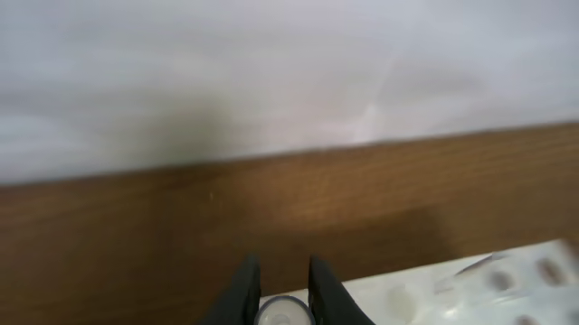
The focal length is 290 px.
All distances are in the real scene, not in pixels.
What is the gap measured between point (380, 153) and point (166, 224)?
22.3 centimetres

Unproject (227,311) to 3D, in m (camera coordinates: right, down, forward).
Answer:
(-0.013, 0.034, 0.068)

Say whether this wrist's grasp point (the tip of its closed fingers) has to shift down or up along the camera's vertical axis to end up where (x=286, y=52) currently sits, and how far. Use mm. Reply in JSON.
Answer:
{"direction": "up", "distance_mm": 115}

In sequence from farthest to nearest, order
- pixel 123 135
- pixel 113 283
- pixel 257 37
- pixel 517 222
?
pixel 517 222, pixel 123 135, pixel 113 283, pixel 257 37

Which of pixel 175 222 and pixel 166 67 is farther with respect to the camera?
pixel 175 222

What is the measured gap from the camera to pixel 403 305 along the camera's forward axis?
146 mm

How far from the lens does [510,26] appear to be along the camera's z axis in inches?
8.93

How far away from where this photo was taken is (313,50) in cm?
21.2

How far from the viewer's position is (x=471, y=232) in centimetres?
26.7

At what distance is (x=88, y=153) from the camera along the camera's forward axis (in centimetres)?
25.8

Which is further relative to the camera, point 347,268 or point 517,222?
point 517,222

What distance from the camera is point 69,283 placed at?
0.224 metres

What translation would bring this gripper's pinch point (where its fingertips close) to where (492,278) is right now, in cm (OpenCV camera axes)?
(11.0, 2.5, 5.7)

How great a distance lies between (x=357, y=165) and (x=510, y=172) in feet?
0.540

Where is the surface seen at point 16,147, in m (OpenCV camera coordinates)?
(-0.220, -0.013, 0.238)

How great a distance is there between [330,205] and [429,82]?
0.465ft

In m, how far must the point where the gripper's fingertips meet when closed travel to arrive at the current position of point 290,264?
0.152

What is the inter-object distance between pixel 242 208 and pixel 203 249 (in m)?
0.048

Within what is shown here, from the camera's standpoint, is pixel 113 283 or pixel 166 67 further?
pixel 113 283

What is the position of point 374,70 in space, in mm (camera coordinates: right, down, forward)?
(73, -76, 238)

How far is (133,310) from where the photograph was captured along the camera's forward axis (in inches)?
8.50

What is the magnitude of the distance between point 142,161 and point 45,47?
12.3 cm

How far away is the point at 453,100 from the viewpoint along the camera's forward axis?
0.946 feet

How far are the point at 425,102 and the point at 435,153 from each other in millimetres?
66

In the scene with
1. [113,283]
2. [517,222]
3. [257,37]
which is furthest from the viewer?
[517,222]

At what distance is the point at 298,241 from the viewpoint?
0.253 m

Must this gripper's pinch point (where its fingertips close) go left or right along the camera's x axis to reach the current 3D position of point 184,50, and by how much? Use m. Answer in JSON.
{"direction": "left", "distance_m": 0.067}
